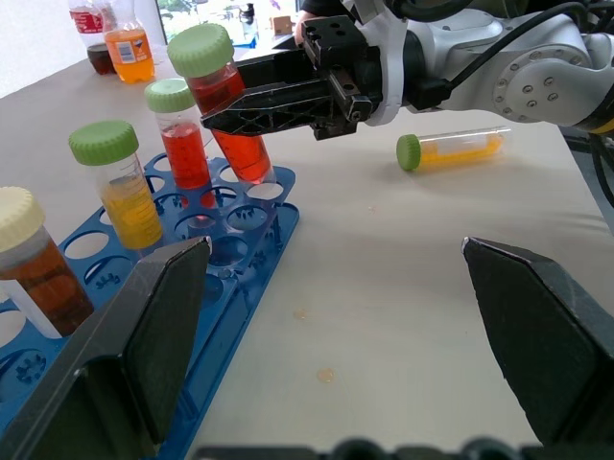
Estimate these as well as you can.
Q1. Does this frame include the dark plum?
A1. No

